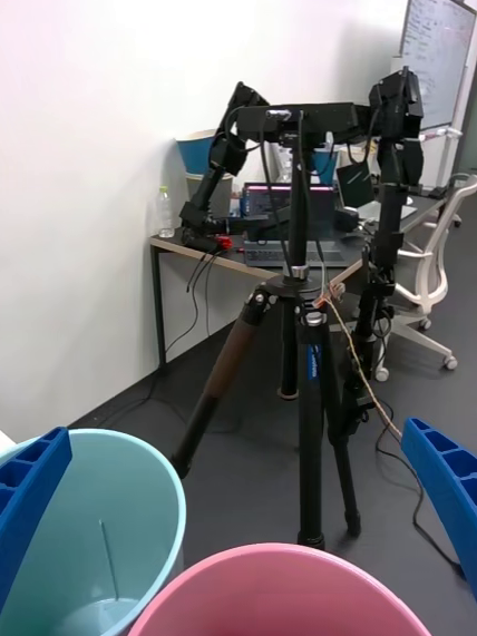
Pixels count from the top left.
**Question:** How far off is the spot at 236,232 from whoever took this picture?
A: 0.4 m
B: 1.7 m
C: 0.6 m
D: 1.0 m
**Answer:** D: 1.0 m

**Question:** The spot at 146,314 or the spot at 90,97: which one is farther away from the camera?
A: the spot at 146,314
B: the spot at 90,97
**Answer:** A: the spot at 146,314

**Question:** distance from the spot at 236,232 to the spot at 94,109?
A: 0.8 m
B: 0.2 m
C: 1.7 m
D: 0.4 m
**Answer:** A: 0.8 m

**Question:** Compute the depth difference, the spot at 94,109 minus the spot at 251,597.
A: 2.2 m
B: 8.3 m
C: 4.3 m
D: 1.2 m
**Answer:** D: 1.2 m

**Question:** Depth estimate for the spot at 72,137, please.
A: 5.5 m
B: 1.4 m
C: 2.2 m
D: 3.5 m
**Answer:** B: 1.4 m

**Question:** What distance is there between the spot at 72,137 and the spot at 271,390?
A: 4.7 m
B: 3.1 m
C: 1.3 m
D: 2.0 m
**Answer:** C: 1.3 m

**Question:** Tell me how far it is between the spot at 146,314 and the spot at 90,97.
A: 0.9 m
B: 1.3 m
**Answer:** A: 0.9 m

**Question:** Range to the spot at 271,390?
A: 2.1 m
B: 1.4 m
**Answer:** A: 2.1 m

